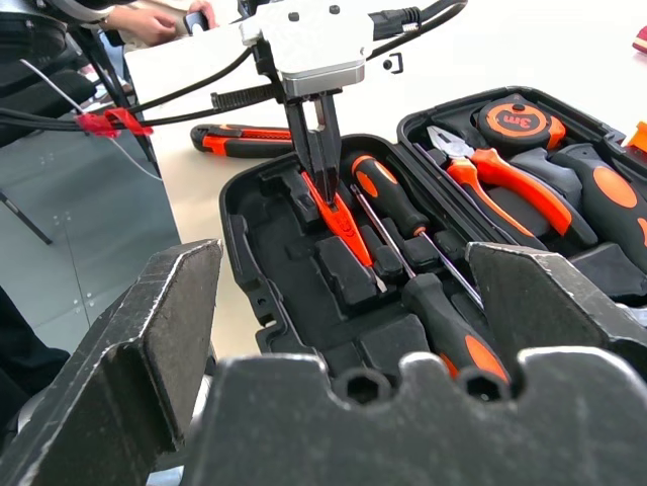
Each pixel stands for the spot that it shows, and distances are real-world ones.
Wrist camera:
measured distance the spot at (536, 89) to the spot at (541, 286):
33 cm
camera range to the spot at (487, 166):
28 cm
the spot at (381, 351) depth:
21 cm
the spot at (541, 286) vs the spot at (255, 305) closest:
The spot at (541, 286)
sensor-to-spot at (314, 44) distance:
18 cm
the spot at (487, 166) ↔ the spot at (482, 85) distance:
12 cm
